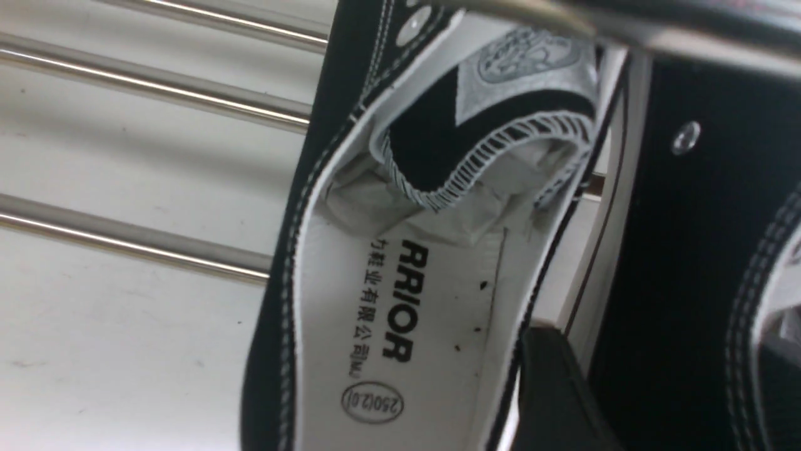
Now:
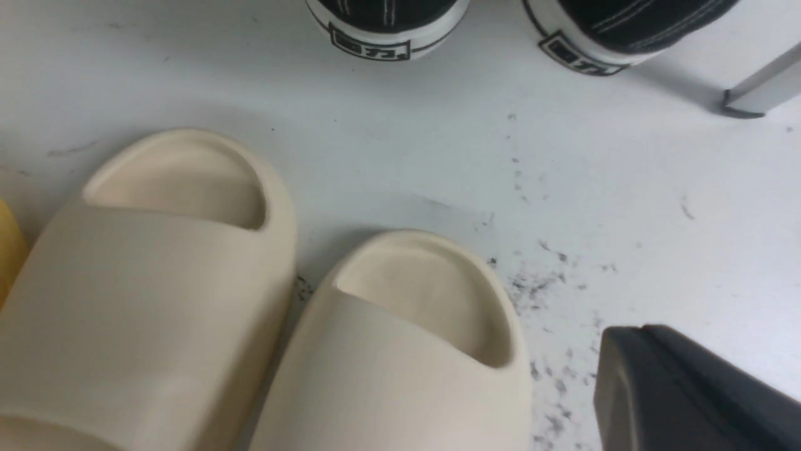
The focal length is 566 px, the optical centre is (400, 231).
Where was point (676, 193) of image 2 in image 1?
out of view
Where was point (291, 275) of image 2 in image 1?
out of view
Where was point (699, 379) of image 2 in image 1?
on the gripper
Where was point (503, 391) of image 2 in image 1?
out of view
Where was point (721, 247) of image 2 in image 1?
out of view
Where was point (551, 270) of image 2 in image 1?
out of view
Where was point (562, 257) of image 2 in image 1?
out of view
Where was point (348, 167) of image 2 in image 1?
out of view
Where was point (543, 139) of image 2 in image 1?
out of view
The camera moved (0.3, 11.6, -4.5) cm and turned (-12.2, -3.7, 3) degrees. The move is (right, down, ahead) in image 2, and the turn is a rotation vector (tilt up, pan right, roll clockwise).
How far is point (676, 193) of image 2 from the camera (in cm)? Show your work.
In image 1: out of view, so can't triangulate
Estimated depth ≈ 28.6 cm
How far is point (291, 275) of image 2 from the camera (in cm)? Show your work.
In image 1: out of view, so can't triangulate
Estimated depth ≈ 26.7 cm
